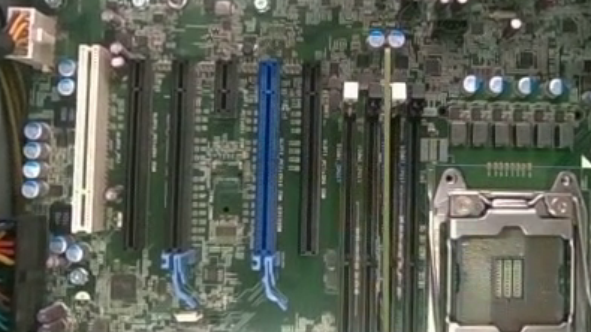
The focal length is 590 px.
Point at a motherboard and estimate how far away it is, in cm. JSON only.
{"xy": [286, 172], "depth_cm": 28.1}
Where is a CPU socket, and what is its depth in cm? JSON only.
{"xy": [512, 293], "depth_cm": 27.9}
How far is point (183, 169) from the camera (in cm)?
27.9
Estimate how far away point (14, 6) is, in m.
0.274
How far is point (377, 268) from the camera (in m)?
0.278
